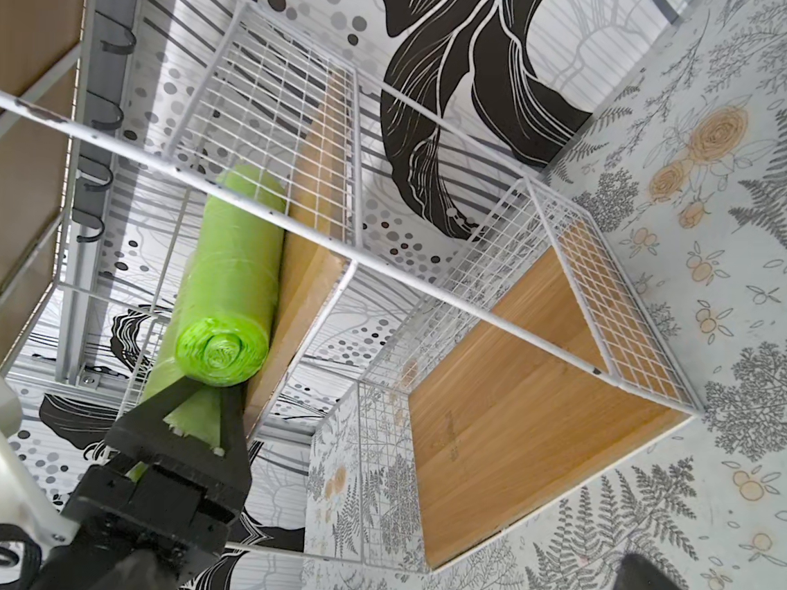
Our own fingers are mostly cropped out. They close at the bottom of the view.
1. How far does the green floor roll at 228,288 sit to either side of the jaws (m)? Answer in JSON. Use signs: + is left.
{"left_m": 0.084}
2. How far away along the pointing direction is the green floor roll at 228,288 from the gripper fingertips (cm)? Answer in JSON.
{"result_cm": 15.9}
